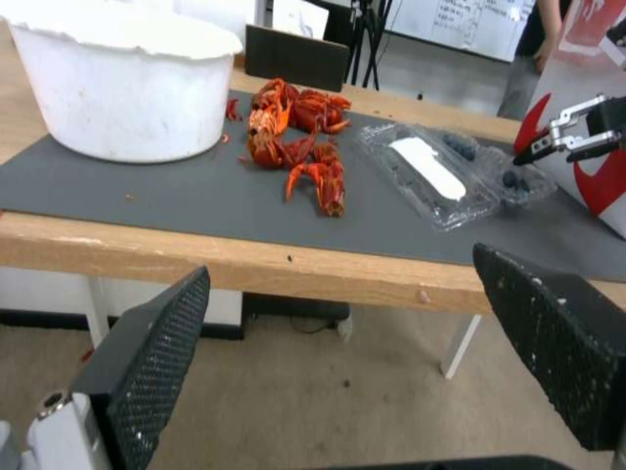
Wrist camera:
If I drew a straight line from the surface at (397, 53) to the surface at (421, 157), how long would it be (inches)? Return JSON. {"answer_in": 113.4}
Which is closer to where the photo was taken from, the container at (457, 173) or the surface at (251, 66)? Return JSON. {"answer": "container at (457, 173)"}
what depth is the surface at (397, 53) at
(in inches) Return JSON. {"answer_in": 116.2}
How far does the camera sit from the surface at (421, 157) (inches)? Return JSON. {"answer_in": 16.6}
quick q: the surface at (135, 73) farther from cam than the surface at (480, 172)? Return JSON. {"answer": false}
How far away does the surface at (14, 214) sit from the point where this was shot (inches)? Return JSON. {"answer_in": 9.3}
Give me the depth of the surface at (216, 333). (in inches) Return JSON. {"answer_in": 46.4}
